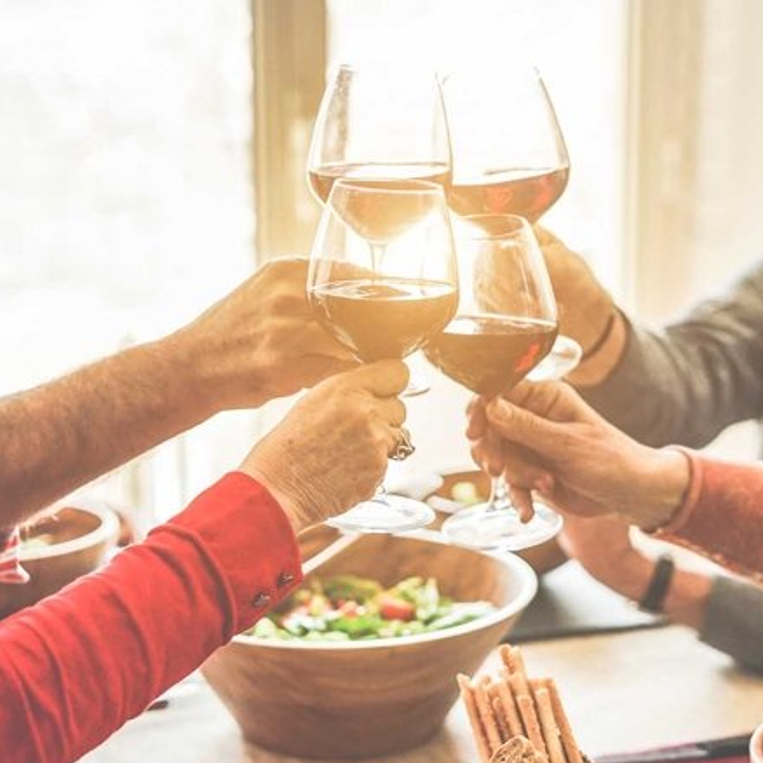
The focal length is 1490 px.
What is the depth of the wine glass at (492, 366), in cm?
132.5
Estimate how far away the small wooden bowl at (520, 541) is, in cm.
214.3
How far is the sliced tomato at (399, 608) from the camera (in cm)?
174.0
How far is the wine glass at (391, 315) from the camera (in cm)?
117.7
